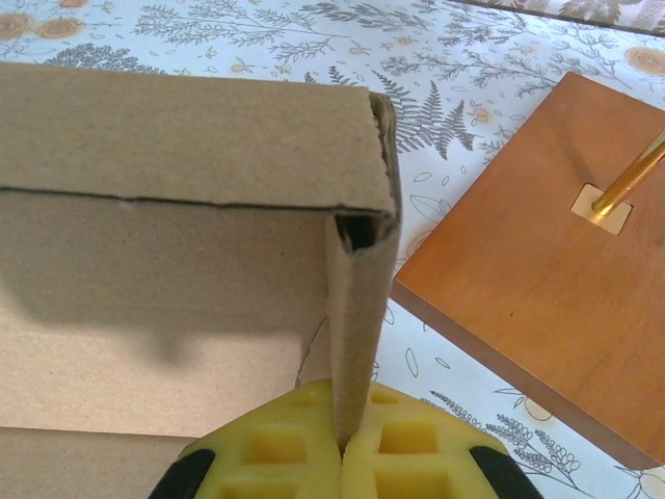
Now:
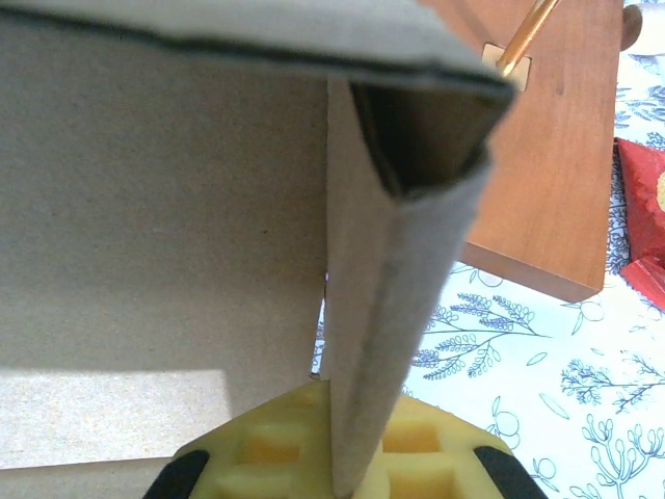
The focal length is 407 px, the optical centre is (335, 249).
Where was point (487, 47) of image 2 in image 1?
[587, 187]
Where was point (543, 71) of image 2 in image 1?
[644, 220]
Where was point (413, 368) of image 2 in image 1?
hidden
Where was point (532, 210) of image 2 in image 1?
[596, 353]
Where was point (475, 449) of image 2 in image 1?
on the gripper
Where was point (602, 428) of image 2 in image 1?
out of view
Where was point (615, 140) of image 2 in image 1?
out of view
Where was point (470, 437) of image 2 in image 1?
on the gripper
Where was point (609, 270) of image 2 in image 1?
out of view
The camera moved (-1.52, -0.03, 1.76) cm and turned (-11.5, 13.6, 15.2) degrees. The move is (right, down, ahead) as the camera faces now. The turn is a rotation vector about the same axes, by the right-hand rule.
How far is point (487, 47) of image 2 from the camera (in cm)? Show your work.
In image 1: (587, 187)
Lens distortion: small
With the camera's turn undone = (587, 187) rotated by (11.5, -13.6, -15.2) degrees = (447, 61)
Shift in x = 447 - 487 = -40 px
Pixels from centre = 447 - 335 = 112 px
Depth = (focal length × move right - pixels from centre × move ahead) / shift = (407 × (-1.52) - 112 × 1.76) / (-40) = (-618.64 - 197.12) / (-40) = -815.76 / (-40) = 20.4 cm
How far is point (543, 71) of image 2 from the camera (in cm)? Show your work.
In image 1: (644, 220)
Lens distortion: small
With the camera's turn undone = (644, 220) rotated by (11.5, -13.6, -15.2) degrees = (498, 83)
Shift in x = 498 - 543 = -45 px
Pixels from centre = 498 - 335 = 163 px
Depth = (focal length × move right - pixels from centre × move ahead) / shift = (407 × (-1.52) - 163 × 1.76) / (-45) = (-618.64 - 286.88) / (-45) = -905.52 / (-45) = 20.1 cm
